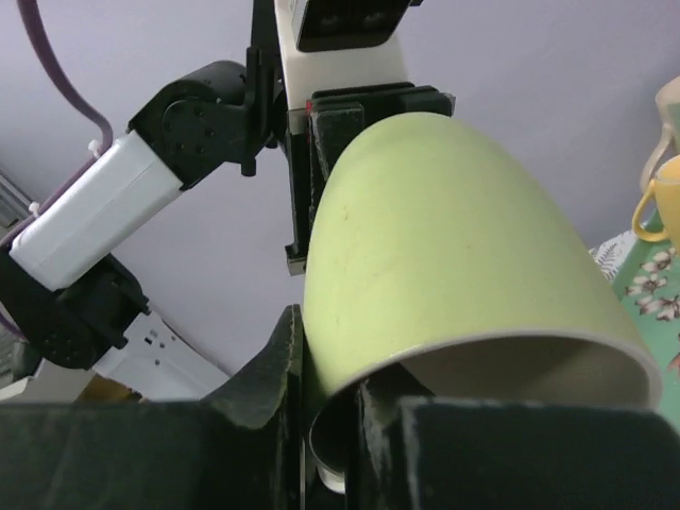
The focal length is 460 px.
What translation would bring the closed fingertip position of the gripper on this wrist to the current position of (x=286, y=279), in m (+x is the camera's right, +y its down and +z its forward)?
(-0.088, 0.022, 0.632)

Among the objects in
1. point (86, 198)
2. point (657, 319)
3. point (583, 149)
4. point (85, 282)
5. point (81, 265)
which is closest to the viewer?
point (86, 198)

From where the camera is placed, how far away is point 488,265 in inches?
3.77

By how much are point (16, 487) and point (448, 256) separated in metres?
0.08

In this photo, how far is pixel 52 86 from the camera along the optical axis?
655mm

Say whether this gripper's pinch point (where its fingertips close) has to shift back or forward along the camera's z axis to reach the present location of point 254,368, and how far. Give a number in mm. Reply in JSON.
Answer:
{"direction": "back", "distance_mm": 55}

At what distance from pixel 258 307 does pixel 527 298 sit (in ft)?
2.46

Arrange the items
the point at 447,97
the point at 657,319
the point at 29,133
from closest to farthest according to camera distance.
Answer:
the point at 447,97 → the point at 657,319 → the point at 29,133

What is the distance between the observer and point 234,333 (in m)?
0.84

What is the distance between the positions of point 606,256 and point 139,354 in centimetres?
57.5

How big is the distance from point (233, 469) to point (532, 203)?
0.343ft

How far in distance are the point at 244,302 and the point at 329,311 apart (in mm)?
728

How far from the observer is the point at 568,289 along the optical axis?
9.4 cm

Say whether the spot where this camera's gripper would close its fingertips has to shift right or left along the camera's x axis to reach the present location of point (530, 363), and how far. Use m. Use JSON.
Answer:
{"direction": "right", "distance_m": 0.063}

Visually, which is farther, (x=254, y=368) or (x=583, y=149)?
(x=583, y=149)

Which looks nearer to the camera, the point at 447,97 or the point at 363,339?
the point at 363,339

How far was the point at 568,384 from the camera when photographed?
5.24 inches

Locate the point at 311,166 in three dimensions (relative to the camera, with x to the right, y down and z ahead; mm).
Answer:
(-13, -40, 208)

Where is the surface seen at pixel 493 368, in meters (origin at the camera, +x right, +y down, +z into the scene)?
(0.050, 0.037, 0.149)

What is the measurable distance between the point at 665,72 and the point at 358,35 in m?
0.56

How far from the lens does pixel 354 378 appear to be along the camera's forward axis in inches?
3.49

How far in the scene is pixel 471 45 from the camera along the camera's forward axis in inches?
23.11

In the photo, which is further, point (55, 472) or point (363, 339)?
point (363, 339)

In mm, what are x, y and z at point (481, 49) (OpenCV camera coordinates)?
(180, -262, 588)

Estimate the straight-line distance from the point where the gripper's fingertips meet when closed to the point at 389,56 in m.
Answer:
0.15

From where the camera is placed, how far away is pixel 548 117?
617 millimetres

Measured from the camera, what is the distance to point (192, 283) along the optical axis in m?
0.80
